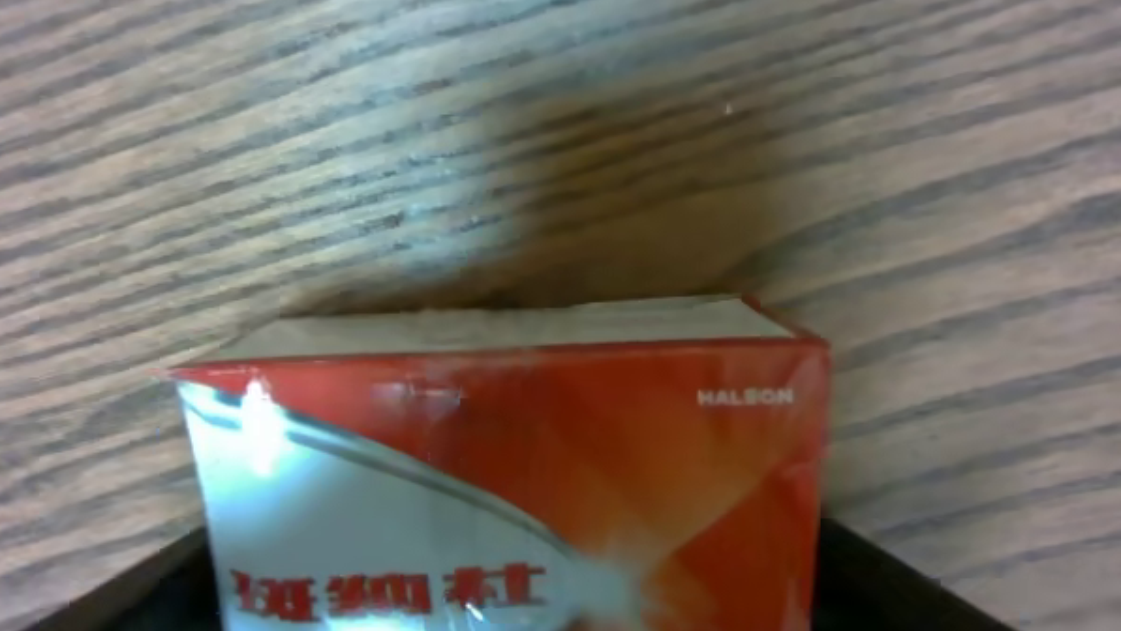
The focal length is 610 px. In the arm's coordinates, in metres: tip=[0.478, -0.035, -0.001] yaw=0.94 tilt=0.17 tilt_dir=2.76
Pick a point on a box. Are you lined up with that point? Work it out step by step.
Box: pixel (506, 481)
Spot straight below the gripper: (515, 514)
Gap right in the picture ≈ 0.000 m
Gap up in the picture ≈ 0.025 m
Picture right, in the arm's axes = (cos(yaw), sin(yaw)) = (cos(0.94), sin(0.94)) = (0.590, 0.808)
Picture up, in the arm's axes = (-sin(yaw), cos(yaw)) = (-0.808, 0.590)
Move = gap right × picture right + gap up × picture up = 0.000 × (0.590, 0.808) + 0.025 × (-0.808, 0.590) = (-0.020, 0.015) m
Target = tip + move = (0.478, -0.035) + (-0.020, 0.015) = (0.458, -0.020) m
Distance to move = √((-0.020)² + 0.015²) = 0.025 m
Lined up (within 0.02 m)? 0.025 ≥ 0.02, so no
